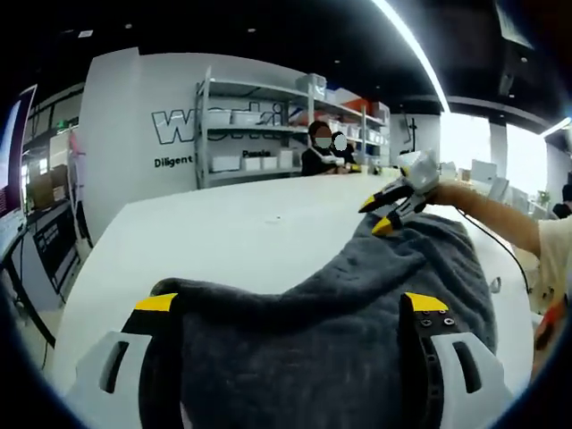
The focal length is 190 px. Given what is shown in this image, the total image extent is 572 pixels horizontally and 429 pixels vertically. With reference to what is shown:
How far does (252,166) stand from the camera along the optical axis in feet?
8.02

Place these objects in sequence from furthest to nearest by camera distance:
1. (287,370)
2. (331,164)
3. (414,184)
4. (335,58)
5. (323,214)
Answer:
(335,58) → (331,164) → (323,214) → (414,184) → (287,370)

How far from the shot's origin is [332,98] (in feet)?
9.02

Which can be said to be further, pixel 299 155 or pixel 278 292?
pixel 299 155

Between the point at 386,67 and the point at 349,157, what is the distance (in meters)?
2.22

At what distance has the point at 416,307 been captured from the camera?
0.259 ft

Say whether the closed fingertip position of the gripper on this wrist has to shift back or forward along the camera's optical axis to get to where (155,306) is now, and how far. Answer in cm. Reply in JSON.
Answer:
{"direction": "back", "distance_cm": 4.6}

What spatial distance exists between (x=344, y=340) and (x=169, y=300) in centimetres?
14.4

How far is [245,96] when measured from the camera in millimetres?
2335

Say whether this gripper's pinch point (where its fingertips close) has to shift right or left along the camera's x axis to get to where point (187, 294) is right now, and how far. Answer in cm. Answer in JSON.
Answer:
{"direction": "left", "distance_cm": 9.9}

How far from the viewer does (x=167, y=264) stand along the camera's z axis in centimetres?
25.5

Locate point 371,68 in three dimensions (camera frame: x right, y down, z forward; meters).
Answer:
(1.597, -2.836, 2.604)

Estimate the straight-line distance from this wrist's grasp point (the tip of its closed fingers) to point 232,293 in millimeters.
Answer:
65

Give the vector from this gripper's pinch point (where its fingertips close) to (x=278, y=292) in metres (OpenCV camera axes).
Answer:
(-0.010, 0.044, 0.090)

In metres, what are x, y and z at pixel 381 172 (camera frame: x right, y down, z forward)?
(0.819, -0.369, 1.519)

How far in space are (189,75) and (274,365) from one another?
9.731ft

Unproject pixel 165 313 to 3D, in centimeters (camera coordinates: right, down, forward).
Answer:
(-6.5, 5.2, 7.5)

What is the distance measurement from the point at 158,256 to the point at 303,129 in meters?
2.48

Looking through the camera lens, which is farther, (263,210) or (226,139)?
(226,139)

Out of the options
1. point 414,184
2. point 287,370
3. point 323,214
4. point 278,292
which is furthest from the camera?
point 323,214

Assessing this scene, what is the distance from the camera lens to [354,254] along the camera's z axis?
0.820 feet

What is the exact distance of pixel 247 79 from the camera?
2.34 meters

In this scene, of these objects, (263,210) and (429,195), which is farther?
(263,210)

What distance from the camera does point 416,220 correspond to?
0.42 meters

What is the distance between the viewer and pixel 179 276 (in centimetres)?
23.0

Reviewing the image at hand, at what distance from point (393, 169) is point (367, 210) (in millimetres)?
1204

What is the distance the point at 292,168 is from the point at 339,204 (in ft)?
7.03
